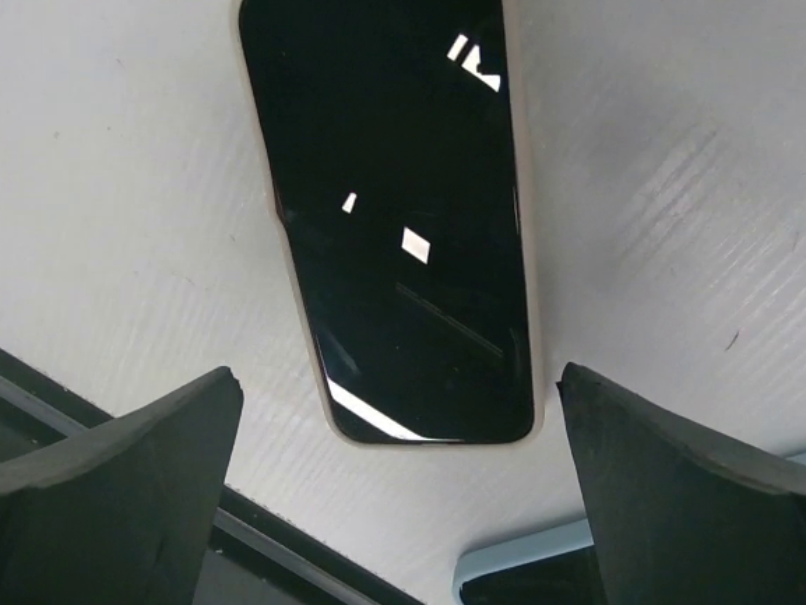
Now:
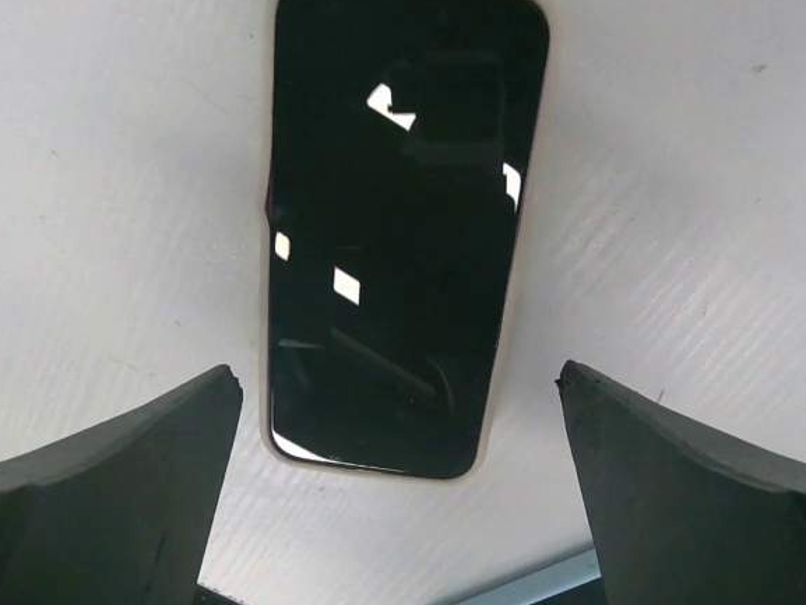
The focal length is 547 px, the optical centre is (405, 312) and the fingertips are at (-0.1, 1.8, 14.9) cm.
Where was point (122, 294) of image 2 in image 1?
[181, 207]
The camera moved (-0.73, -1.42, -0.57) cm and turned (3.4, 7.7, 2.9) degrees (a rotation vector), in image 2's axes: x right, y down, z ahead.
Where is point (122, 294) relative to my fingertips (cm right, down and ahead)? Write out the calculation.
Same point in image 1: (181, 207)
Lens distortion: small
With the camera's turn undone = (181, 207) rotated by (-3.4, -7.7, -2.9) degrees = (88, 248)
Disparity in y = 248 - 294 = -46 px
Pixels from centre = 248 - 312 = -64 px
Depth = (focal length * move down - pixels from centre * move ahead) / disparity = (547 * (-1.42) - (-64) * (-0.57)) / (-46) = (-776.74 - 36.48) / (-46) = -813.22 / (-46) = 17.7 cm
Right of the camera = (x - centre x) * depth / focal length = (122 - 405) * 17.7 / 547 = -9.2 cm
Down from the camera = (y - centre y) * depth / focal length = (294 - 312) * 17.7 / 547 = -0.6 cm
From the fingertips = (right, down, depth) - fingertips = (-9.2, -0.6, 17.7) - (-0.1, 1.8, 14.9) = (-9.1, -2.4, 2.8) cm
Between the fingers? no
